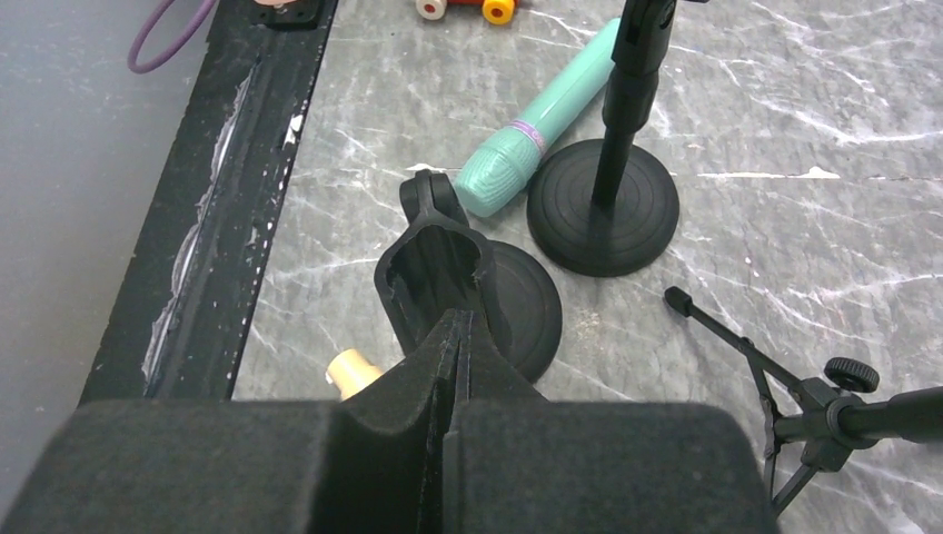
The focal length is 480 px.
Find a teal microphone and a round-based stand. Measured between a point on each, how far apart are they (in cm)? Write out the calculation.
Teal microphone: at (499, 169), depth ~ 33.9 cm
Round-based stand: at (601, 241), depth ~ 33.9 cm
Offset across the image ~ 8.7 cm
Depth offset = 33.9 - 33.9 = 0.0 cm
Distance = sqrt(offset across the image**2 + depth offset**2) = sqrt(8.7**2 + 0.0**2) = 8.7 cm
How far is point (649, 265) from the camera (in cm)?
34.5
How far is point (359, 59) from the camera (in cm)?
45.0
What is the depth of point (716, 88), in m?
0.391
